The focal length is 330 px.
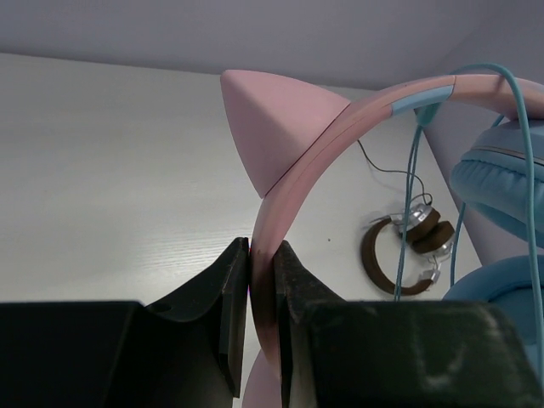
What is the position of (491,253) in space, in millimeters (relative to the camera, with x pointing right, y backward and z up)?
(476, -722, -99)

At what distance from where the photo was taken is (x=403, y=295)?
0.58 meters

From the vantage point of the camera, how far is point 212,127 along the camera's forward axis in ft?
1.92

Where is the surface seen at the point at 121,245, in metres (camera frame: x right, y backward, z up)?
(-0.209, -0.453, -0.050)

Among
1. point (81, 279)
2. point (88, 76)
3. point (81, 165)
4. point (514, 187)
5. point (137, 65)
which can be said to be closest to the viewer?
point (514, 187)

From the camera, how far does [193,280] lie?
97 millimetres

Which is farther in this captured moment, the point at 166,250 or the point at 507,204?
the point at 166,250

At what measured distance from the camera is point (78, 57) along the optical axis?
53.1 cm

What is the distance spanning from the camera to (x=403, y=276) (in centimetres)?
62.5

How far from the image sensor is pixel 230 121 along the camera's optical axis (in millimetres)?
126

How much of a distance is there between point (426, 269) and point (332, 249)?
0.21m

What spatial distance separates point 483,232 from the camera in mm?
735

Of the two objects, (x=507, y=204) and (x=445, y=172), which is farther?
(x=445, y=172)

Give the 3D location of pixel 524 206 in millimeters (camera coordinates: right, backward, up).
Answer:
(92, -121, 1)

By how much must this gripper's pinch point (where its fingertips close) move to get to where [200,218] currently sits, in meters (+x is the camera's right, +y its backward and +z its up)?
(-0.109, -0.363, 0.002)

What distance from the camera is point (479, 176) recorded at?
0.13 metres

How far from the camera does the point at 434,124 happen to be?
0.82 meters

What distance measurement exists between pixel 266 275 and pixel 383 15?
2.135 feet

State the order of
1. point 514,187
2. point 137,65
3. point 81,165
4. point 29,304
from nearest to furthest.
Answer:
point 29,304 → point 514,187 → point 81,165 → point 137,65

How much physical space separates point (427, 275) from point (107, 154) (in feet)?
1.94

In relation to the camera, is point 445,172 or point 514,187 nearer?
point 514,187

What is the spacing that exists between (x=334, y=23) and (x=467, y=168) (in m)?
0.56

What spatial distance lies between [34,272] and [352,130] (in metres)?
0.44

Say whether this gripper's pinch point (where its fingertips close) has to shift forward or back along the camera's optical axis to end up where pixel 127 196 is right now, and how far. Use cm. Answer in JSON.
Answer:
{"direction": "forward", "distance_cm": 33.1}

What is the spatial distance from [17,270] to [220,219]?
10.43 inches

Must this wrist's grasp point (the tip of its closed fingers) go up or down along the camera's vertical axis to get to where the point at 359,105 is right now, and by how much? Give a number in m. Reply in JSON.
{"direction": "up", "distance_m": 0.052}

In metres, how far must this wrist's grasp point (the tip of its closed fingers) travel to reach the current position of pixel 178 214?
0.38
